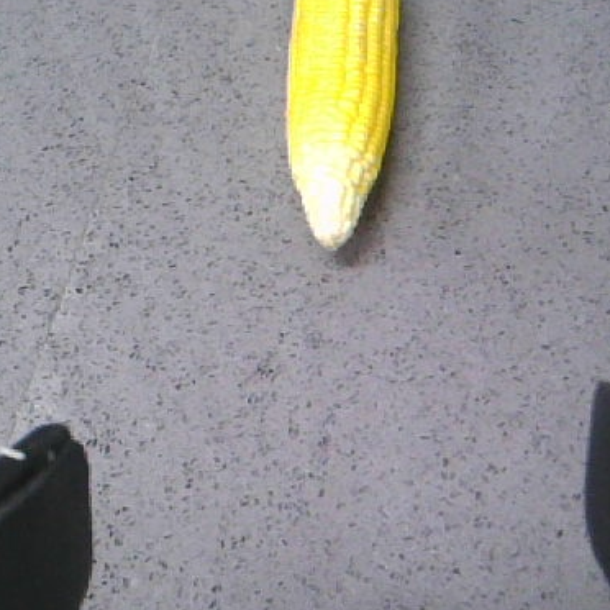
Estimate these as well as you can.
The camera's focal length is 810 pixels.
Question: Please estimate how far the corn seen at 345,15 lies ahead of the gripper tips along its pointing axis.
Answer: 266 mm

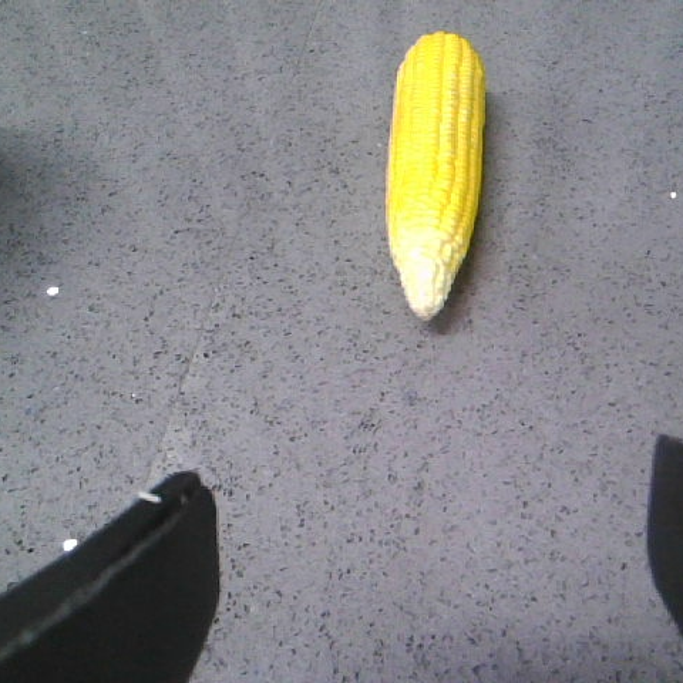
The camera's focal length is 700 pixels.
Question: Please estimate how far the corn seen at 438,100 lies ahead of the gripper tips along its pointing axis.
Answer: 274 mm

